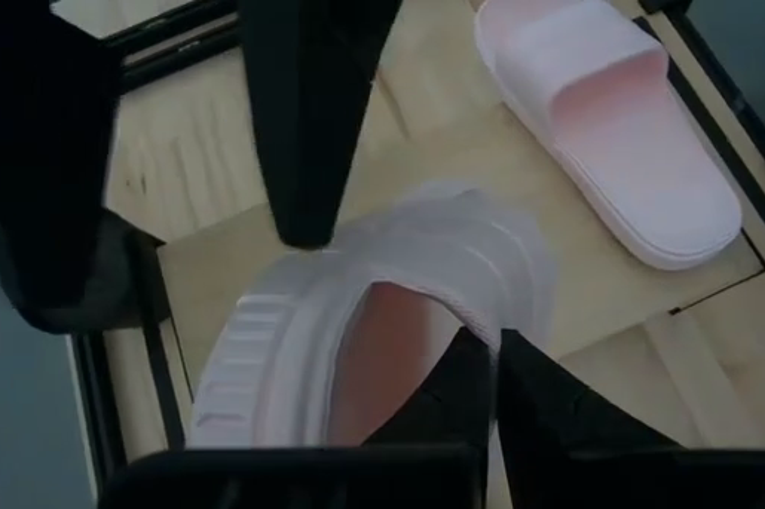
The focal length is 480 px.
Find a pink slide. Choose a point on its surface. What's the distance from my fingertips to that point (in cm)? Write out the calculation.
Where the fingertips would meet: at (488, 355), depth ≈ 11.0 cm
Pink slide: at (578, 66), depth ≈ 30.8 cm
Ahead = object depth - fingertip depth = 30.8 - 11.0 = 19.8 cm
Right of the fingertips ≈ 7.6 cm
Down from the fingertips ≈ -15.1 cm
Total distance = sqrt(ahead^2 + right^2 + down^2) = sqrt(19.8^2 + 7.6^2 + (-15.1)^2) = 26.0 cm
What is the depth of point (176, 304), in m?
0.355
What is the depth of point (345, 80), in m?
0.081
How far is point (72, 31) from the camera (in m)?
0.109
